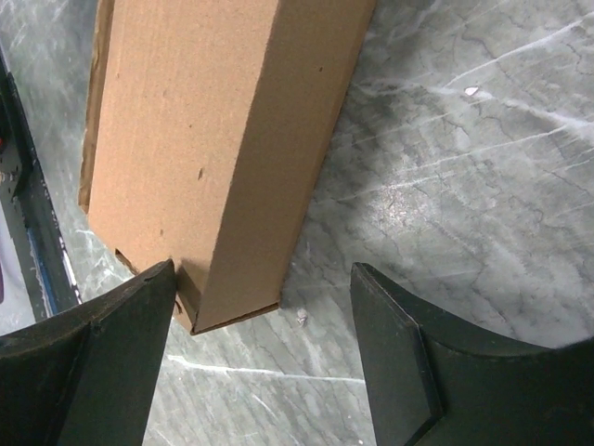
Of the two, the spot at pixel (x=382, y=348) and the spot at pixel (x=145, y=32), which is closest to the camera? The spot at pixel (x=382, y=348).
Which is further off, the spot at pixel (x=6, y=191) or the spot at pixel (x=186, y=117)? The spot at pixel (x=6, y=191).
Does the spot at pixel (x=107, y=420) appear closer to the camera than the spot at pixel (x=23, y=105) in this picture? Yes.
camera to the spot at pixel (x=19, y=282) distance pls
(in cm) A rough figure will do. About 44cm.
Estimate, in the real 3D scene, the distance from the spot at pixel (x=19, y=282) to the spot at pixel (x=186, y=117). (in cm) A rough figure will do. About 43cm.
